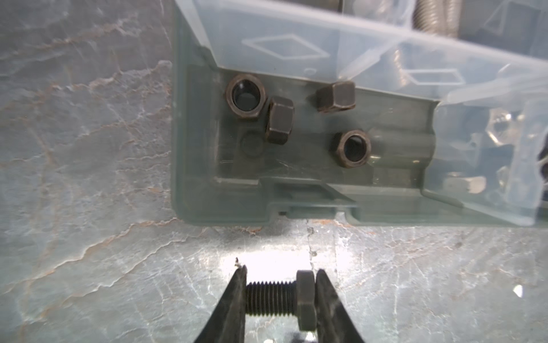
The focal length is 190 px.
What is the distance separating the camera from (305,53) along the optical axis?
0.256ft

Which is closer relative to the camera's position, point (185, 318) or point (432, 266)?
point (185, 318)

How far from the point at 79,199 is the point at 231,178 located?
8.1 centimetres

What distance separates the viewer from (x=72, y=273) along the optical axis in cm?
10.7

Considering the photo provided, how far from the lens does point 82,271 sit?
0.108 m

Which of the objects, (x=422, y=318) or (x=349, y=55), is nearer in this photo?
(x=349, y=55)

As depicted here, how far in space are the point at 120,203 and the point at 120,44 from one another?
0.257 feet

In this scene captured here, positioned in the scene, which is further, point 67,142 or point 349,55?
point 67,142

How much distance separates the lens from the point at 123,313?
0.114 metres

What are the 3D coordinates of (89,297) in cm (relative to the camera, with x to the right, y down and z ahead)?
(-10.9, 6.9, 11.0)

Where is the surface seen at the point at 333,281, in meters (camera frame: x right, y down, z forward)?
(0.038, 0.073, 0.132)

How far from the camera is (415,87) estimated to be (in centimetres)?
10.6

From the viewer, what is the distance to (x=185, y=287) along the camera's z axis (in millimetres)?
118

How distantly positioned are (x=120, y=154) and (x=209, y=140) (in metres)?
0.049

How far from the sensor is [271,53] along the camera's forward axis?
0.080 m

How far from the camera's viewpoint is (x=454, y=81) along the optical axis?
0.093 metres

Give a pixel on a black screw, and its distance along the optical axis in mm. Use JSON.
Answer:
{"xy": [276, 299], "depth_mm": 83}

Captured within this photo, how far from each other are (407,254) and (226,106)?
15.6 centimetres
